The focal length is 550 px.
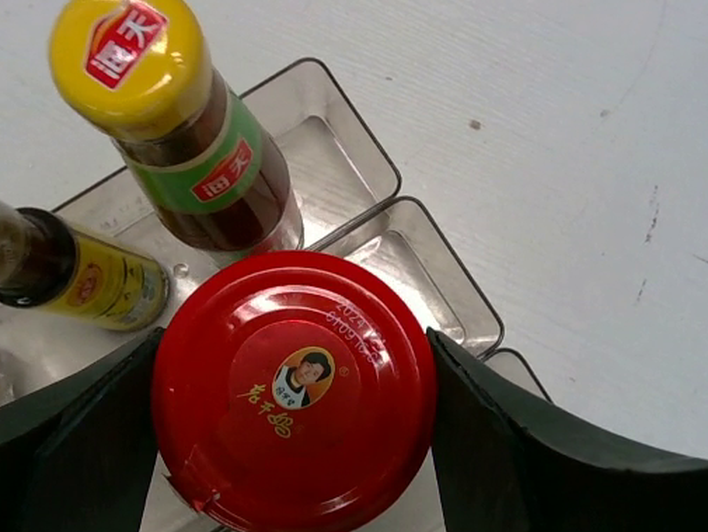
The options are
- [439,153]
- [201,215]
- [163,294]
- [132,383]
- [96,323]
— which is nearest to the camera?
[132,383]

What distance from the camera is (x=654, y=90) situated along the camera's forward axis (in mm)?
322

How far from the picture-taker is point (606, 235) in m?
0.309

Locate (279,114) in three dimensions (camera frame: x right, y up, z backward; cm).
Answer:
(-4.0, 8.2, -29.6)

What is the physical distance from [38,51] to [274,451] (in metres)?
0.304

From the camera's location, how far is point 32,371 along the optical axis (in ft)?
0.933

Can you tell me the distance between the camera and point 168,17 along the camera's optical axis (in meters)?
0.112

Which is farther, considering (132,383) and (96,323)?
(96,323)

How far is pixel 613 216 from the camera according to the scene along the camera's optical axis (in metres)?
0.310

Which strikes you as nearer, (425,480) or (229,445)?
(229,445)

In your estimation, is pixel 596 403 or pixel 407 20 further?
pixel 407 20

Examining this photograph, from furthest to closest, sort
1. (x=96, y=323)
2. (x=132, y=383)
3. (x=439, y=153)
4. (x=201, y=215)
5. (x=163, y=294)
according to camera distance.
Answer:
(x=439, y=153)
(x=163, y=294)
(x=96, y=323)
(x=201, y=215)
(x=132, y=383)

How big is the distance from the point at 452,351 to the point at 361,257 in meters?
0.177

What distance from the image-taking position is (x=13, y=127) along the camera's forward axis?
303 mm

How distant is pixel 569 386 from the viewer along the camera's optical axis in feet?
0.972

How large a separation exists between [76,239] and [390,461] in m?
0.143

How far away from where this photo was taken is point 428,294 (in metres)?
0.300

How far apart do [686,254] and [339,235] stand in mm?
195

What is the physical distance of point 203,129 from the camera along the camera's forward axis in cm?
13.4

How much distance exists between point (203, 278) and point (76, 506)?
0.724ft

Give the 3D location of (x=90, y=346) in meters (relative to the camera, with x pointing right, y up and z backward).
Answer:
(-0.143, -0.043, -0.287)

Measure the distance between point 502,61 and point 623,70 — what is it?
0.226 ft

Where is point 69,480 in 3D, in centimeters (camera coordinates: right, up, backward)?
(-4.3, -3.2, -7.8)
